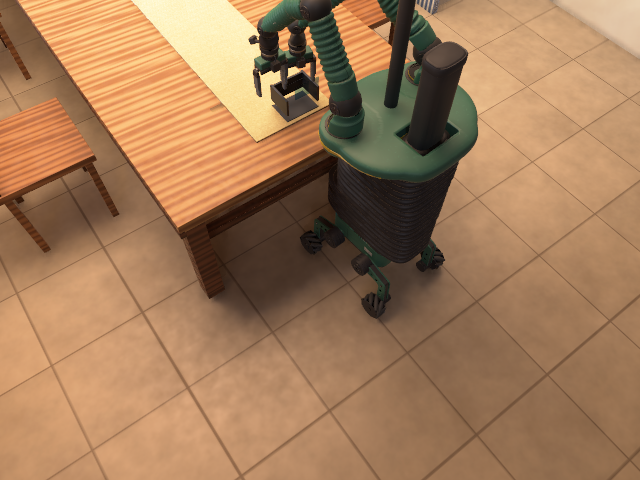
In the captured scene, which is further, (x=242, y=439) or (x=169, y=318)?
(x=169, y=318)

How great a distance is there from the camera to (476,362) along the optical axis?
248.5 centimetres

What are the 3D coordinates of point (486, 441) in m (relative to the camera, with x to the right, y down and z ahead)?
(0.710, 0.859, 2.300)

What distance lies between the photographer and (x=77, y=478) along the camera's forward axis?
2.202 metres

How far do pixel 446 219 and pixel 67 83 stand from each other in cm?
250.2

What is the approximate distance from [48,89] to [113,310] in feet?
5.481

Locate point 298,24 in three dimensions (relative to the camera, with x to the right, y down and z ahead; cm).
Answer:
(-7.6, -75.9, 190.0)

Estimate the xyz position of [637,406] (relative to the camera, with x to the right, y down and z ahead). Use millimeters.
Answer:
(1404, 736, 2387)

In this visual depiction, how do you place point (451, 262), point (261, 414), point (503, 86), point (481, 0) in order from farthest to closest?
point (481, 0) → point (503, 86) → point (451, 262) → point (261, 414)

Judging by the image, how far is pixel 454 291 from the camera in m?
2.677

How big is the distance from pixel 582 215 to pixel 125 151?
234.6 centimetres

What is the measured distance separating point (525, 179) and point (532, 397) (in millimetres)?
1253

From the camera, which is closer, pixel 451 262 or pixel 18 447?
pixel 18 447

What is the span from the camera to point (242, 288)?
267.1cm

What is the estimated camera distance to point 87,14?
2.591 metres

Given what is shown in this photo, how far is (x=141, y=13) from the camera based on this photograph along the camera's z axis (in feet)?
8.530

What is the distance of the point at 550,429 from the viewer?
2.330 meters

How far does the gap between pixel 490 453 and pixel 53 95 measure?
3178 millimetres

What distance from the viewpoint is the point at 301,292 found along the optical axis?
266.3 centimetres

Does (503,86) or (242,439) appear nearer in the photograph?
(242,439)

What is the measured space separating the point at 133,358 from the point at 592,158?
2.733 meters

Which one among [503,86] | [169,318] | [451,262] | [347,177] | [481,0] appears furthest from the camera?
[481,0]

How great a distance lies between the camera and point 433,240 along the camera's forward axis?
111.59 inches
